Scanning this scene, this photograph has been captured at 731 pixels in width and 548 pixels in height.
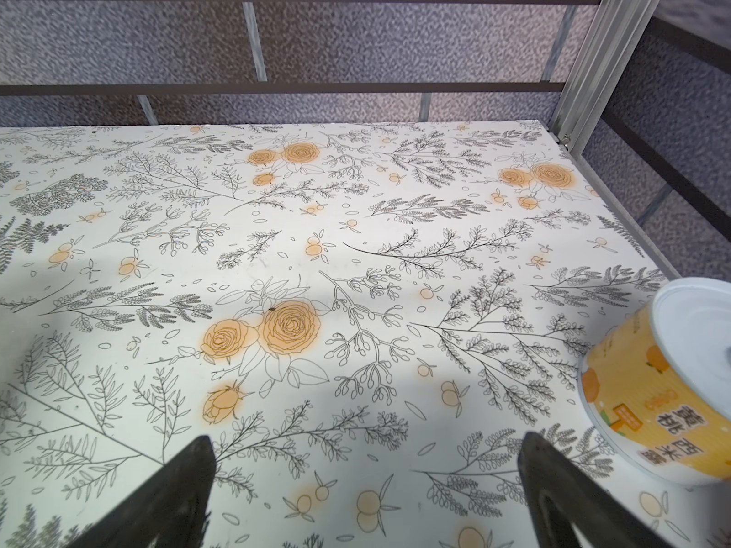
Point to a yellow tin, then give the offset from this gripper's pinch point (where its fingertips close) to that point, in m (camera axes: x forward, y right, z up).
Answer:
[689,393], offset (0.030, 0.132, 0.006)

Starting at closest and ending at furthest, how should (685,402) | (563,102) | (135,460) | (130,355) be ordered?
(685,402)
(135,460)
(130,355)
(563,102)

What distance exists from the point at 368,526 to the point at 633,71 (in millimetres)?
480

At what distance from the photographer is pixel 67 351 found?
7.41 inches

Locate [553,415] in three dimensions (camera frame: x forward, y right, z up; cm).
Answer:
(16.9, 10.4, -7.3)

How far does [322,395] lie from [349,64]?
1.197ft

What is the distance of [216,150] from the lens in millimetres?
336

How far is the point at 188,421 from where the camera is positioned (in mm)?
164

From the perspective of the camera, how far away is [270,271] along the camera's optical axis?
23.1 centimetres

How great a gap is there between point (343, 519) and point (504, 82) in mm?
470

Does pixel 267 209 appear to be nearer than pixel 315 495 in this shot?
No

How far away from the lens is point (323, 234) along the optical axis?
0.843 ft

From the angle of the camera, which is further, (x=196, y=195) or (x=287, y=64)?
(x=287, y=64)

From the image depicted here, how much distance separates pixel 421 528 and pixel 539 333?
0.426 feet

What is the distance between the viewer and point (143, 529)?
0.065 m

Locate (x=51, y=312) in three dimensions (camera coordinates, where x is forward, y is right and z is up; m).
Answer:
(0.206, -0.213, -0.024)

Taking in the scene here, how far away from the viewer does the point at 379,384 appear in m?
0.179

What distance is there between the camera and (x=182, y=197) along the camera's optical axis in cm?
28.4
